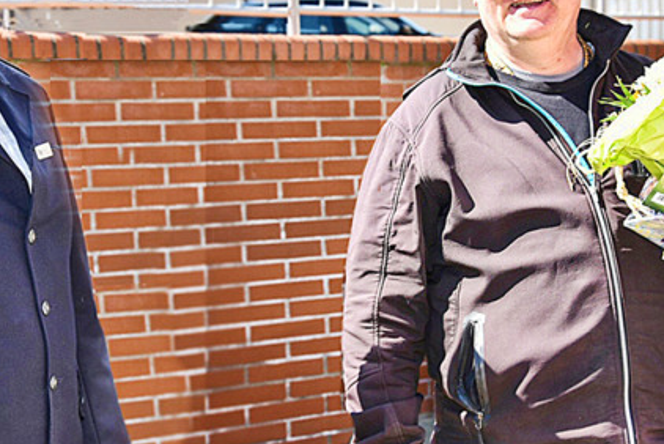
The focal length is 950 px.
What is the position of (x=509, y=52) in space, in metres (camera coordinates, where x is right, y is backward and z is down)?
(0.37, -1.99, -0.36)

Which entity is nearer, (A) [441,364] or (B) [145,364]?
(A) [441,364]

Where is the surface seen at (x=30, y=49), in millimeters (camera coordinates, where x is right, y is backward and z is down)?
(-1194, -3795, -684)

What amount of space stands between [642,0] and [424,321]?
439cm

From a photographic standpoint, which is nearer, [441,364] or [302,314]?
[441,364]

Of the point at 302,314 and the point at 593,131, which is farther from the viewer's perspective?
the point at 302,314

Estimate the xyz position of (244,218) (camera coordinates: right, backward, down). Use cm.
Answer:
(-38, -419, -2)

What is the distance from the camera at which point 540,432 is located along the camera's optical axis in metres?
1.79

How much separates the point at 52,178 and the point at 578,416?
1.10 m

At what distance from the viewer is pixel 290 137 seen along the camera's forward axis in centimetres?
427

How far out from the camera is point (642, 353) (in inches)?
70.6

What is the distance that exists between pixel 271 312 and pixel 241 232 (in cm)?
39

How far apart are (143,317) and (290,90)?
1.19m

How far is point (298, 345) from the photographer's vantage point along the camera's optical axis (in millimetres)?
4323

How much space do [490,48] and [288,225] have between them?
92.1 inches

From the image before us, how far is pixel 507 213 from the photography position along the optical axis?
71.4 inches

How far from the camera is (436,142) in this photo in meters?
1.88

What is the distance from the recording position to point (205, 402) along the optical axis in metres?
4.17

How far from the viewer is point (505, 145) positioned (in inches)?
73.3

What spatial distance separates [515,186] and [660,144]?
11.4 inches

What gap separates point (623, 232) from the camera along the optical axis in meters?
1.82
